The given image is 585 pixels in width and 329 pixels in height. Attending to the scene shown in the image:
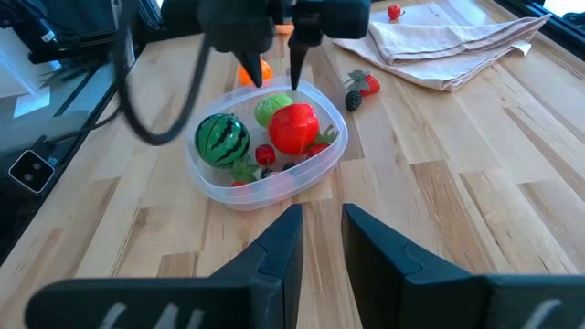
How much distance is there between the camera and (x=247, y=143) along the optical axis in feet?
1.07

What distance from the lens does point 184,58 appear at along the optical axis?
57.6cm

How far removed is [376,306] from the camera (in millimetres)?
72

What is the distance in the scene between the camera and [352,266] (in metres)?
0.09

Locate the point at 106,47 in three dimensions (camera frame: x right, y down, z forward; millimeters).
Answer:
(-439, -270, 669)

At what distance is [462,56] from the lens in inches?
17.09

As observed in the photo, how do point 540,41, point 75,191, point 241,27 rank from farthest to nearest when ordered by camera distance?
point 540,41
point 75,191
point 241,27

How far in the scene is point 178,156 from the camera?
0.38 m

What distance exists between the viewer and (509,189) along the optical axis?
0.912ft

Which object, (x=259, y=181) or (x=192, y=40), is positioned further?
(x=192, y=40)

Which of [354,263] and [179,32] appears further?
[179,32]

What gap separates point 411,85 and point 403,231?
0.23m

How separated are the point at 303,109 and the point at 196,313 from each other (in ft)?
0.94

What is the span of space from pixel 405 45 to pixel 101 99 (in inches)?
20.39

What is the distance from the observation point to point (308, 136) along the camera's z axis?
12.26 inches

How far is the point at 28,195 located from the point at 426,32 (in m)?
0.60

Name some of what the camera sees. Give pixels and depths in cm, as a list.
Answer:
- striped dark-green melon (222, 138): 30.4 cm
- tupperware (265, 151): 32.4 cm

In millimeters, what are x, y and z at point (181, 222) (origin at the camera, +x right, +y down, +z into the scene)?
(-122, 58, 307)
